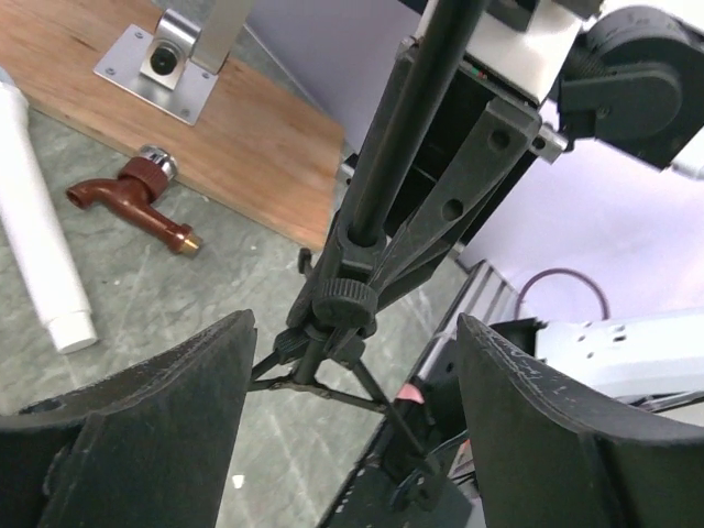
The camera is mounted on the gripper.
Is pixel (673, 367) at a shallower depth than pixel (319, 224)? yep
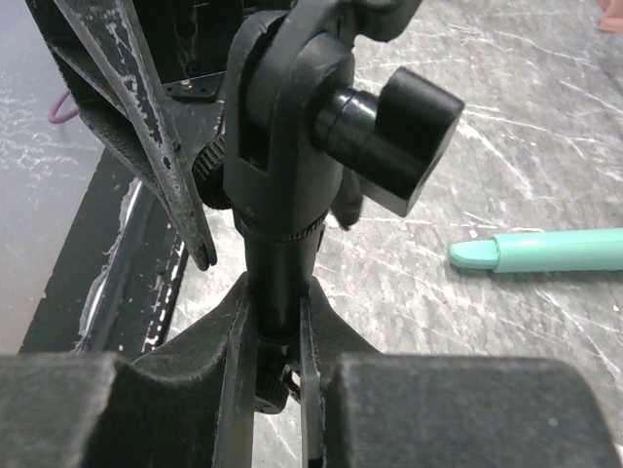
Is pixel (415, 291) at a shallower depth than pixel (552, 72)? yep
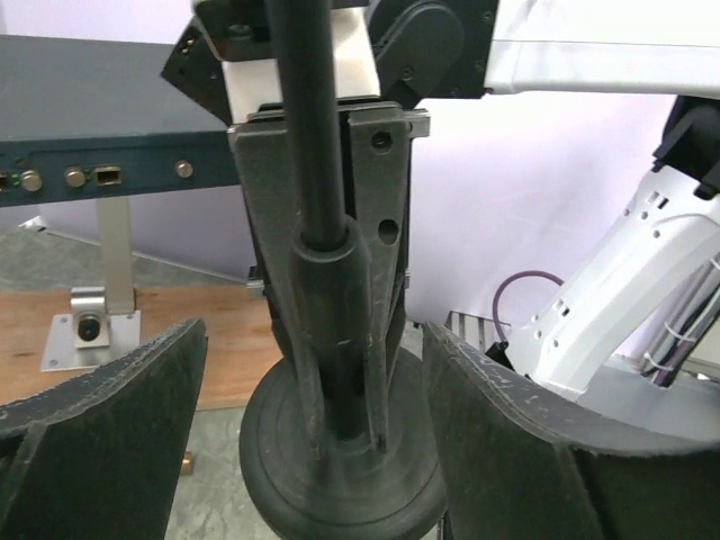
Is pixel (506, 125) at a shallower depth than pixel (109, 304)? nope
